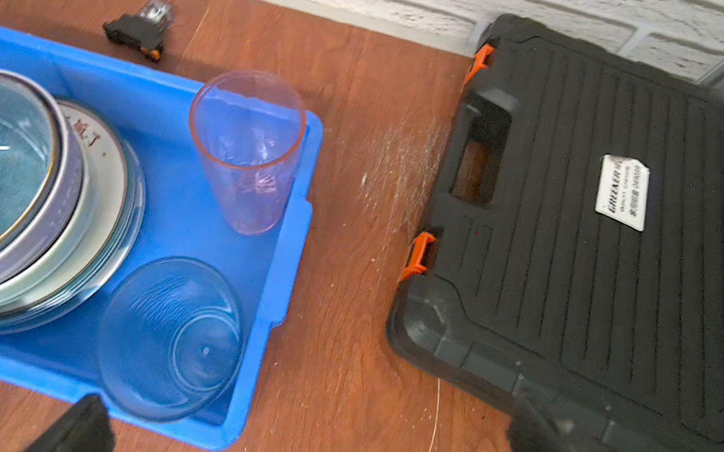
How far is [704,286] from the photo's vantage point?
0.397 metres

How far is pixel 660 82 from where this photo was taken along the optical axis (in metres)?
0.474

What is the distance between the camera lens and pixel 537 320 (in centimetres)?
36.2

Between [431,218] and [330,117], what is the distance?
176mm

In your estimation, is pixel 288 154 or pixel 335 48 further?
pixel 335 48

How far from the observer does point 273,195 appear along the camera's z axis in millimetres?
336

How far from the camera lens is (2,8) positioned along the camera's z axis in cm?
45.4

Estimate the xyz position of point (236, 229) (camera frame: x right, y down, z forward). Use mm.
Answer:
(-121, 2, 403)

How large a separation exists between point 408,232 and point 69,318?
320mm

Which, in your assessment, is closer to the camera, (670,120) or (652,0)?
(670,120)

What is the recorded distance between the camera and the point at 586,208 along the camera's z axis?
405 mm

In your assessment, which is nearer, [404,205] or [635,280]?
[635,280]

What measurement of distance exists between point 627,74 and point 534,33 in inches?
3.95

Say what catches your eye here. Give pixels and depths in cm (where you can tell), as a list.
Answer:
- pink tumbler (248,152)
- black ribbed tool case (599,245): 39.4 cm
- blue tumbler (171,338)

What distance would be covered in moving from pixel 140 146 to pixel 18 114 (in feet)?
0.450

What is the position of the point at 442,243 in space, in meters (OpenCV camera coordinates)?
(0.063, 0.011, 0.368)

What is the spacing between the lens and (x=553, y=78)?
45.2cm

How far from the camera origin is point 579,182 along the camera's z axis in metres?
0.416
